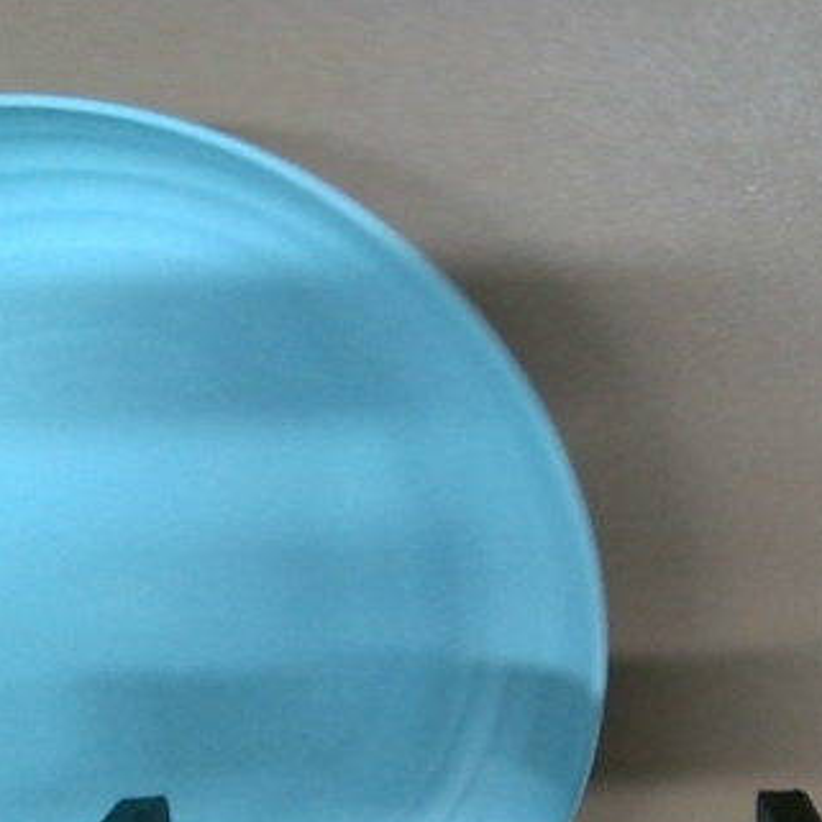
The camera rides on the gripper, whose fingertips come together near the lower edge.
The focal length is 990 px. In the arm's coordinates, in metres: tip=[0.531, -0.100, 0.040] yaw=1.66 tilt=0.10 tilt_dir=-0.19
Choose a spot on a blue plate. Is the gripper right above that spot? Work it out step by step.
Blue plate: pixel (131, 480)
Where the gripper would land: (483, 701)
Offset right in the image: about -0.068 m
Offset up in the image: about 0.047 m
Image right, in the arm's axes = (cos(yaw), sin(yaw)) = (cos(1.66), sin(1.66)) = (-0.089, 0.996)
Image up, in the arm's axes = (-sin(yaw), cos(yaw)) = (-0.996, -0.089)
Move = offset right * image right + offset up * image up = -0.068 * (-0.089, 0.996) + 0.047 * (-0.996, -0.089) = (-0.041, -0.072) m
New position = tip + move = (0.531, -0.100) + (-0.041, -0.072) = (0.490, -0.172) m
Length of the move = sqrt((-0.041)^2 + (-0.072)^2) = 0.083 m
Lined up (within 0.02 m)? 0.083 >= 0.02, so no
